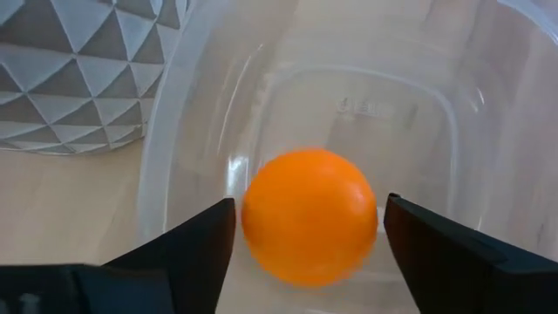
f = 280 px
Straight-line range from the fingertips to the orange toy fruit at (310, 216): 2.9 cm.
